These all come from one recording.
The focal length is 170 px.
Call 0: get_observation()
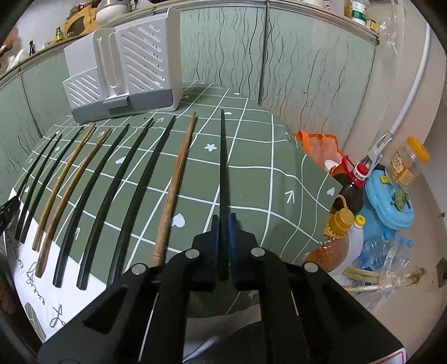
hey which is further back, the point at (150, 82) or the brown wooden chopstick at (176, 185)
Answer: point at (150, 82)
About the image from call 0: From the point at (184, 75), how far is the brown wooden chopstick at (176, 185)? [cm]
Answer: 64.4
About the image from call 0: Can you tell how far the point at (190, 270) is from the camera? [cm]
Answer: 7.1
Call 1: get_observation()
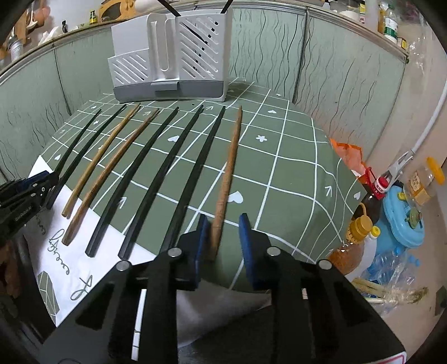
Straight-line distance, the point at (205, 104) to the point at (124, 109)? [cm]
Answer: 16.2
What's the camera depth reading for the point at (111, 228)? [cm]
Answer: 12.3
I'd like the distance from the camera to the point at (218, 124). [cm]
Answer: 22.9
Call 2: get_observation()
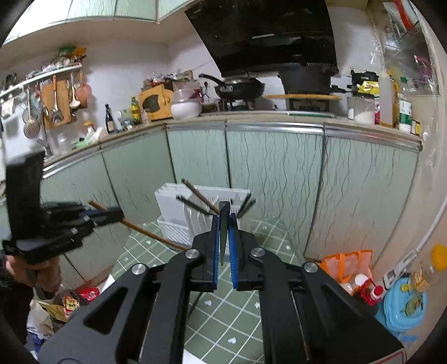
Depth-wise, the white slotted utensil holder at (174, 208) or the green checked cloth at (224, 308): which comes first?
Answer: green checked cloth
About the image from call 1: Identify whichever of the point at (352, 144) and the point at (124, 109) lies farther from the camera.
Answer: point at (352, 144)
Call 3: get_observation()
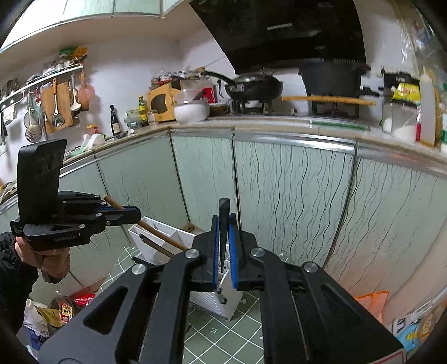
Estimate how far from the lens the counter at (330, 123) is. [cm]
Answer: 44.4
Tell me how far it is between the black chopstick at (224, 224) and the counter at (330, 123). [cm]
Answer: 51.6
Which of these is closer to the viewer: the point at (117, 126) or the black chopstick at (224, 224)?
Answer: black chopstick at (224, 224)
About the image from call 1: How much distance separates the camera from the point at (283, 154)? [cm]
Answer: 19.2
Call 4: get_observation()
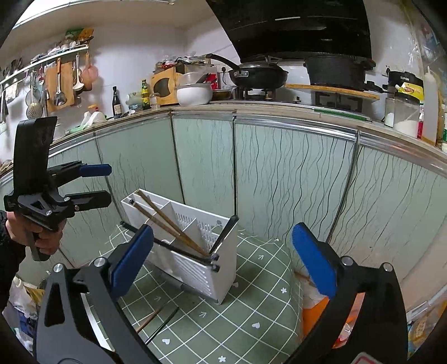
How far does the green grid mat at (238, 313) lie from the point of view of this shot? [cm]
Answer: 26.6
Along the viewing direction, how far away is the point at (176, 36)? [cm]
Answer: 120.6
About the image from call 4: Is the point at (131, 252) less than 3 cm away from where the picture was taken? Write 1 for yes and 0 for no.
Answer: 0
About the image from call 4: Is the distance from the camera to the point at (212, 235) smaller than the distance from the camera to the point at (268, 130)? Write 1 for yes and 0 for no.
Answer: 1
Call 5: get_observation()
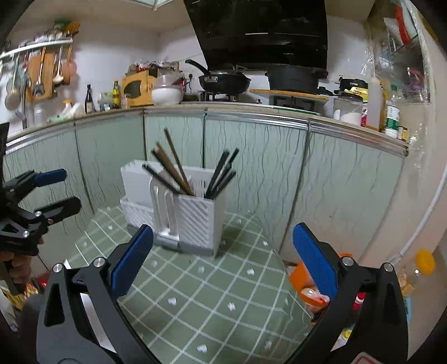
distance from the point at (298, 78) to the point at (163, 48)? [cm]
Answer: 144.6
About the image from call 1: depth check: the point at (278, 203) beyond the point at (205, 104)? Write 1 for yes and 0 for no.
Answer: 0
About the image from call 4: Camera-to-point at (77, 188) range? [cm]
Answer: 61.5
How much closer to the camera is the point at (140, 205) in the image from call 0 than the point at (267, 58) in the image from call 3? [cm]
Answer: 70.6
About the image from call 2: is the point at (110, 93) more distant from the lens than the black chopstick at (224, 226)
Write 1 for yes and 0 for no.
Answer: 1
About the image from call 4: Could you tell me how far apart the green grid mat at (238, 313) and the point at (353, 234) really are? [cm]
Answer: 44.5
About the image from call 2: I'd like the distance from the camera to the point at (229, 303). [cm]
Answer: 31.0
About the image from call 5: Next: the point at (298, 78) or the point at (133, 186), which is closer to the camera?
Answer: point at (133, 186)
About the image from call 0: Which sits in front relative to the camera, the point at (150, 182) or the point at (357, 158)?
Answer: point at (150, 182)
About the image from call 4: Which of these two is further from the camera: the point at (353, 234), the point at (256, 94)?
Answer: point at (256, 94)
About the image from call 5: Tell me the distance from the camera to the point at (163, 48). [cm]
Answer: 132.4
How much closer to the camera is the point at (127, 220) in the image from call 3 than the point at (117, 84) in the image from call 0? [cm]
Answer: 5.0
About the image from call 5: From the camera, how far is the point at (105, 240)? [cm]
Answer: 36.3
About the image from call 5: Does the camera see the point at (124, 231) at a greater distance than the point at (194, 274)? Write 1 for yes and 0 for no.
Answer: 1
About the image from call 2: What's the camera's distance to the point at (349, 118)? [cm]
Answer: 55.0
